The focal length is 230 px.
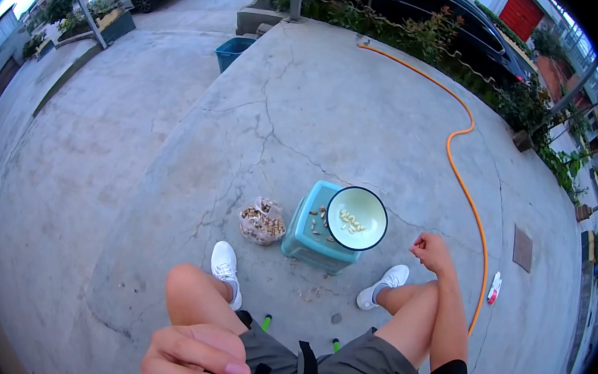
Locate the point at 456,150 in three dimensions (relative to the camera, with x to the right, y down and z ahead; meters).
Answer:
(1.059, -0.258, 1.245)

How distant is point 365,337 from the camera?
473mm

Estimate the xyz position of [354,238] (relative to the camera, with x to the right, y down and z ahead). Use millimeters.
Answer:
(162, 148, 634)

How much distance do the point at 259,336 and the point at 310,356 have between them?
0.156 m

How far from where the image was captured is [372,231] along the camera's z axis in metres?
0.648

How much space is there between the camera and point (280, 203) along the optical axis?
995mm

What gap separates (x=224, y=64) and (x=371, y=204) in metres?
1.623

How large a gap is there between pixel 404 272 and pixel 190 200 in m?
1.043

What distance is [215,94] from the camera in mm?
1266

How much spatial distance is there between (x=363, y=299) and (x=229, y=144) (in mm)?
964

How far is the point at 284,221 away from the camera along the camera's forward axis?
0.941 metres

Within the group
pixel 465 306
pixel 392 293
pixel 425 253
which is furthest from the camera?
pixel 465 306

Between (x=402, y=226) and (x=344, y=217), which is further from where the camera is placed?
(x=402, y=226)

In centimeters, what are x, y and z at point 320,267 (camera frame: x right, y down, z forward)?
(9.3, 33.8, 91.7)

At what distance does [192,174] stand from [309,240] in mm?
694

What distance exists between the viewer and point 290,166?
1.096 meters

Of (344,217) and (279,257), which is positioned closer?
(344,217)

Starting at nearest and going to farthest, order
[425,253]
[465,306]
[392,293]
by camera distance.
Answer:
[425,253] → [392,293] → [465,306]

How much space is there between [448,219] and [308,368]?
1.095 meters

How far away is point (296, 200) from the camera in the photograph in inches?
39.72

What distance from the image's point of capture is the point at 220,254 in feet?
2.792

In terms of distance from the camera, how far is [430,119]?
137.5cm

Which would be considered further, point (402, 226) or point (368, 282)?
point (402, 226)
